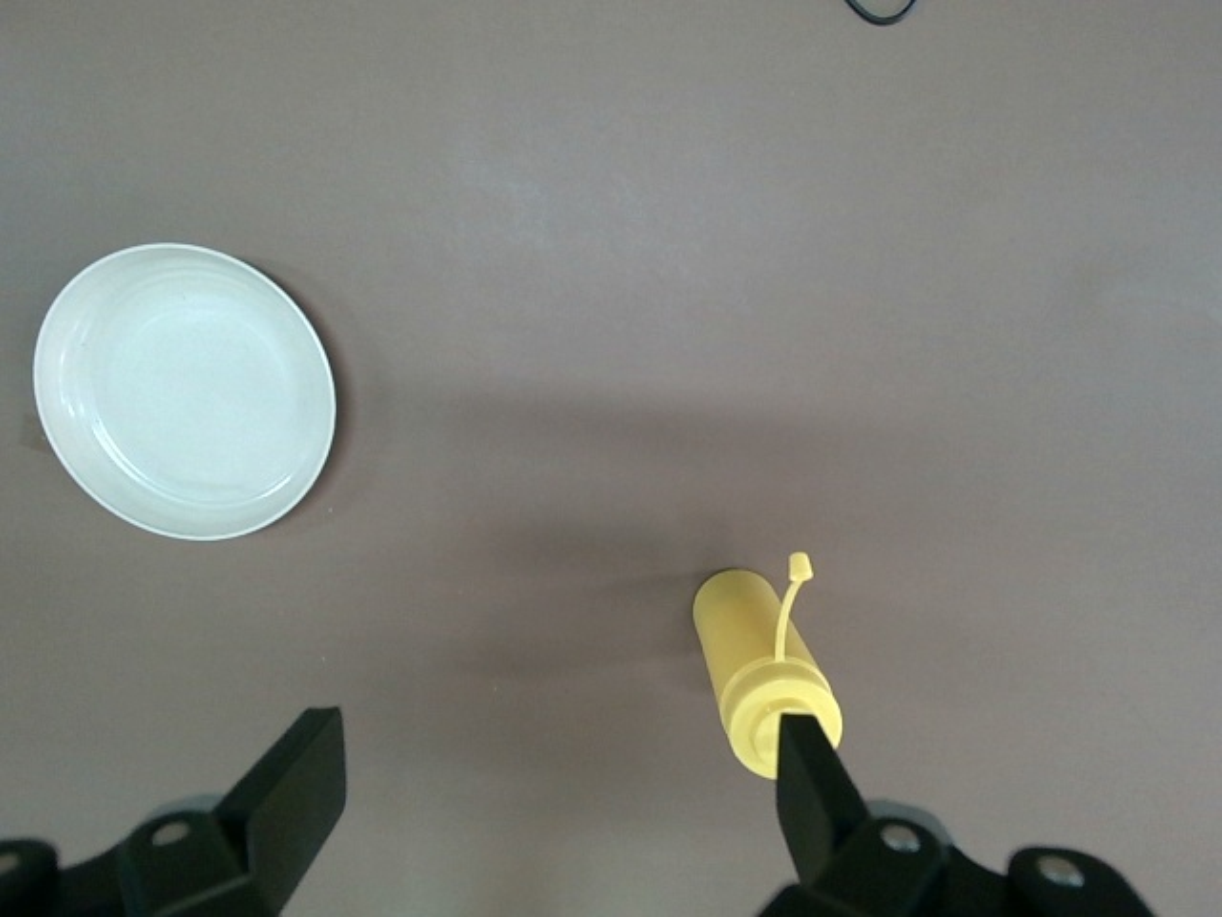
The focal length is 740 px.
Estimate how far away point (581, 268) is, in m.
0.501
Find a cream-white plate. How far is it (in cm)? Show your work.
Location: (184, 386)
Edges: (35, 392), (333, 392)
Span in pixels = 333 − 35 = 298 px
Real span ≈ 19.8 cm
Distance = focal length × real span / span in pixels = 740 × 19.8 / 298 = 49.2 cm
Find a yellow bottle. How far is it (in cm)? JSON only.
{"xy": [766, 677], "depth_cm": 38.7}
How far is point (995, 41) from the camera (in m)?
0.476
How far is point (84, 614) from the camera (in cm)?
54.7
